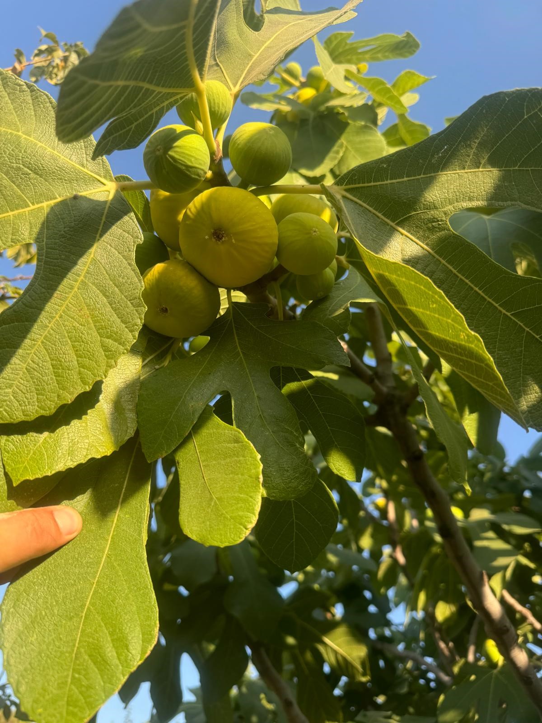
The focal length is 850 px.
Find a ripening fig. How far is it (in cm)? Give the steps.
Pixel: (228, 237)
Edges: (199, 194), (257, 278)
Size in pixels = sqrt((257 - 199)^2 + (278 - 194)^2) = 102 px
Actual size: about 5.0 cm
Distance = focal length * actual size / size in pixels = 850 * 5.0 / 102 = 41.7 cm
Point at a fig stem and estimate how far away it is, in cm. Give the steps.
Pixel: (286, 190)
Edges: (250, 191), (321, 189)
Size in pixels = sqrt((321 - 250)^2 + (191 - 189)^2) = 71 px
Actual size: about 3.7 cm
Distance = focal length * actual size / size in pixels = 850 * 3.7 / 71 = 44.3 cm
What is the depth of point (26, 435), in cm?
38.6
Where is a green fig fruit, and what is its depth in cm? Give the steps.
Pixel: (179, 299)
Edges: (148, 269), (207, 327)
Size in pixels = sqrt((207 - 148)^2 + (327 - 269)^2) = 83 px
Actual size: about 4.1 cm
Distance = focal length * actual size / size in pixels = 850 * 4.1 / 83 = 42.0 cm
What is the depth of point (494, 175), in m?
0.431
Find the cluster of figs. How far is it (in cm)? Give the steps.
Pixel: (225, 222)
Edges: (194, 350), (227, 90)
Size in pixels = sqrt((227 - 194)^2 + (350 - 90)^2) = 262 px
Actual size: about 13.1 cm
Distance = focal length * actual size / size in pixels = 850 * 13.1 / 262 = 42.5 cm
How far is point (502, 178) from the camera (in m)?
0.430
